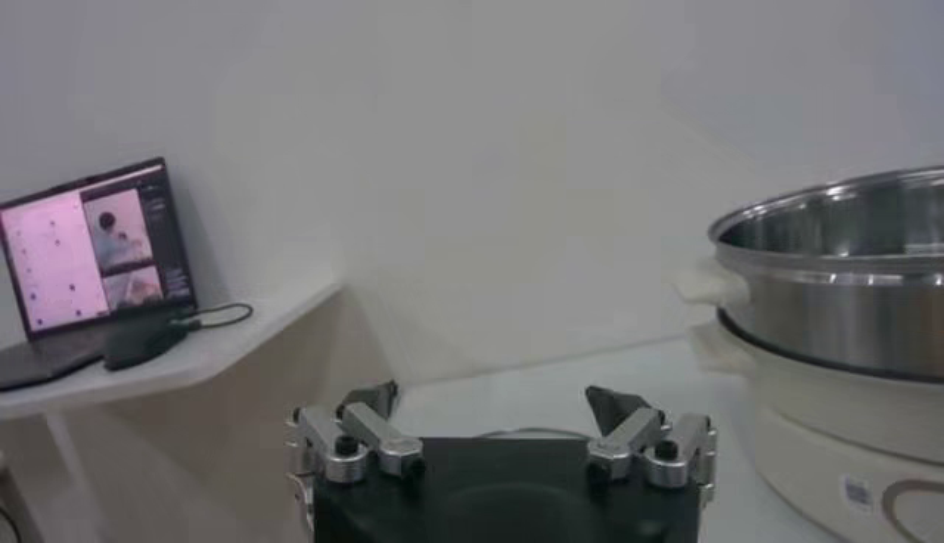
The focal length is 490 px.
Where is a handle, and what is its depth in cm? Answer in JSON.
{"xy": [705, 284], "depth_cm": 36.5}
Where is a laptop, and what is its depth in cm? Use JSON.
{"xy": [90, 235], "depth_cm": 81.1}
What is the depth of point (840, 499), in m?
0.329
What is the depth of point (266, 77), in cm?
75.0
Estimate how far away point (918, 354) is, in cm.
26.2
